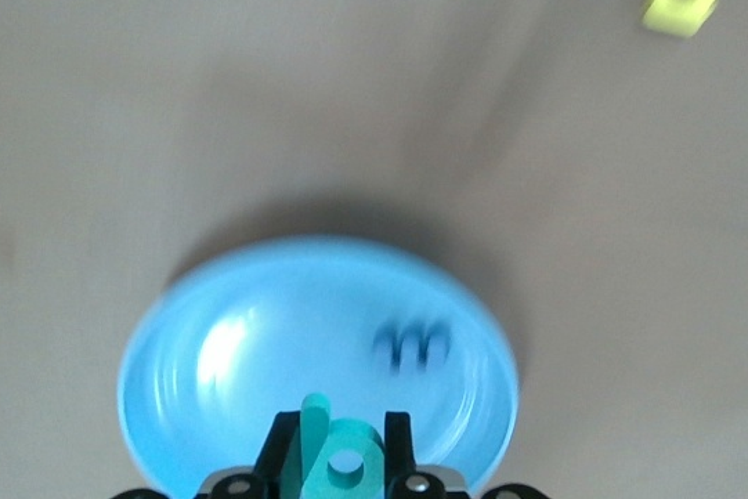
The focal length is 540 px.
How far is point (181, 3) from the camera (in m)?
0.20
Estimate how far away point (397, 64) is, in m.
0.22
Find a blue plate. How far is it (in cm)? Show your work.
Position in the image: (349, 319)
Edge pixels: (120, 376), (512, 356)
Span in pixels = √((512 - 120)² + (376 - 356)²) = 393 px
True span ≈ 18.8 cm
Distance from the camera = focal length × true span / span in pixels = 540 × 18.8 / 393 = 25.8 cm
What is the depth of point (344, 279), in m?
0.25
